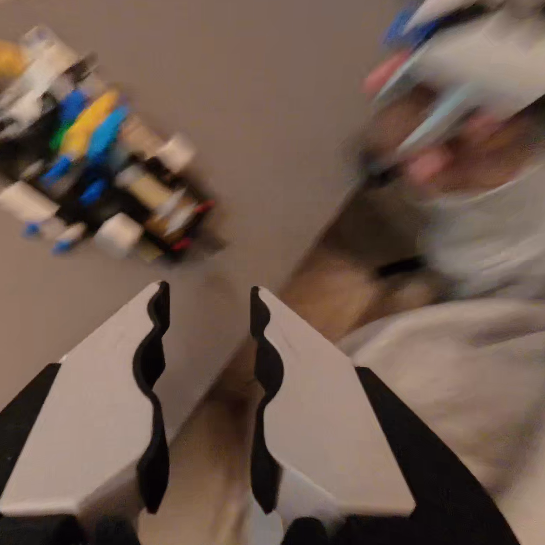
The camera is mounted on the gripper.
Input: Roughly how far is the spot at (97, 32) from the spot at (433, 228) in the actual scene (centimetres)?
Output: About 27.8 cm
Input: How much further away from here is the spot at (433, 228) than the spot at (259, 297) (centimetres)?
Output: About 21.0 cm
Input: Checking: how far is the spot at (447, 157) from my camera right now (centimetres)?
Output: About 24.8 cm
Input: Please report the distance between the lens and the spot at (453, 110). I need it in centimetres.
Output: About 19.2 cm
